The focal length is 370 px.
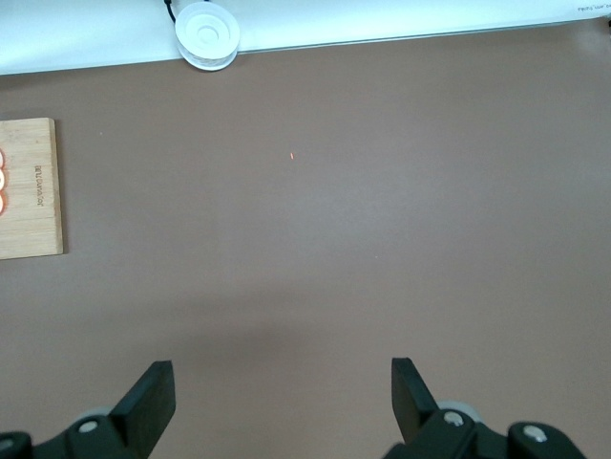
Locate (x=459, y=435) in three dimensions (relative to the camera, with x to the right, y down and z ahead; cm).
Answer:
(4.0, 5.4, 9.6)

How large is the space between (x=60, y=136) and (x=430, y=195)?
26.07 inches

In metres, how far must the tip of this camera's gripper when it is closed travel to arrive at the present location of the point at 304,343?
0.494

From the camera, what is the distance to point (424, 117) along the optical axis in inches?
25.86

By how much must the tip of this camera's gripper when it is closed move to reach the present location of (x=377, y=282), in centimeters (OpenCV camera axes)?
(13.2, 3.0, 48.1)

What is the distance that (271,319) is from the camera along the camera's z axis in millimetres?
640

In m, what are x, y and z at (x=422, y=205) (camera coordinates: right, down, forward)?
(0.202, -0.046, 0.650)

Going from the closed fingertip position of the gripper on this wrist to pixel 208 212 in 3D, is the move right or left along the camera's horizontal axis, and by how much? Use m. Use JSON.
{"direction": "left", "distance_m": 0.163}

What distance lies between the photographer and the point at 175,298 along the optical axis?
2.097 feet

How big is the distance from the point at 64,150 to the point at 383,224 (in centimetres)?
57.8

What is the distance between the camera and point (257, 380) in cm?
63.5

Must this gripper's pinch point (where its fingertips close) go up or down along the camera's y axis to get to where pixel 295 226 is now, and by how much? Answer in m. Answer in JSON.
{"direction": "up", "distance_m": 0.068}

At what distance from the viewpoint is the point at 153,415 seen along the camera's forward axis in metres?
0.129

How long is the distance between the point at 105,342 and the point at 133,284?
0.111 m

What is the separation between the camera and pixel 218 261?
643 mm

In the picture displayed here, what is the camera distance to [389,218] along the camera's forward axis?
64.9 cm

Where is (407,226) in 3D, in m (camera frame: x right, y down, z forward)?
(0.174, -0.009, 0.649)

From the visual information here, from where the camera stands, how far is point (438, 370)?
2.096 ft

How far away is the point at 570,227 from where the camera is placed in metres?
0.651

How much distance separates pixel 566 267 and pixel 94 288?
2.727 feet

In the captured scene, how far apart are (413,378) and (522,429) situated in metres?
0.037

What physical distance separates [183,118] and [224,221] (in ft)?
0.650
